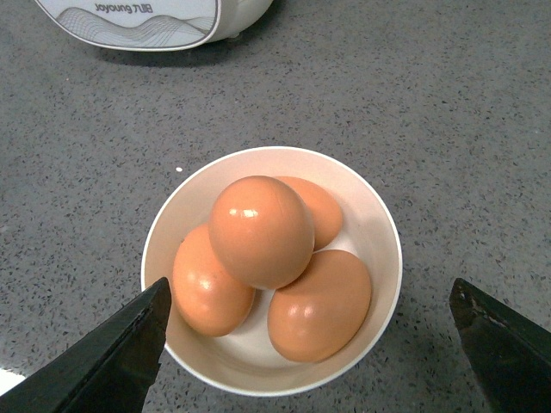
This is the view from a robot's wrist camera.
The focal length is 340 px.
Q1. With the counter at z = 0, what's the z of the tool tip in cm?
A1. The drop is 9.3 cm.

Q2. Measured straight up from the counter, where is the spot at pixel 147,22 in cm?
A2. Its height is 4.7 cm.

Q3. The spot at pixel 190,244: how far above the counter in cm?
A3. It's 4.0 cm up.

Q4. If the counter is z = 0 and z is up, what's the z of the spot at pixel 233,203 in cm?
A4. It's 8.2 cm up.

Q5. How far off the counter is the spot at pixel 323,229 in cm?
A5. It's 3.3 cm up.

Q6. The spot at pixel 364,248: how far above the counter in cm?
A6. It's 3.1 cm up.

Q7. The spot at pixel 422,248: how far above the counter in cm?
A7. Its height is 0.0 cm.

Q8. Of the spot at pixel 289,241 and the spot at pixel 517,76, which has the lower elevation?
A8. It's the spot at pixel 517,76.

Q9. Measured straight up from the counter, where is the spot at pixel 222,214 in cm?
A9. It's 7.9 cm up.

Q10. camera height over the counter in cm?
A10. The camera is at 19.2 cm.

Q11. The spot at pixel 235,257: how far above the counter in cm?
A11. It's 7.1 cm up.

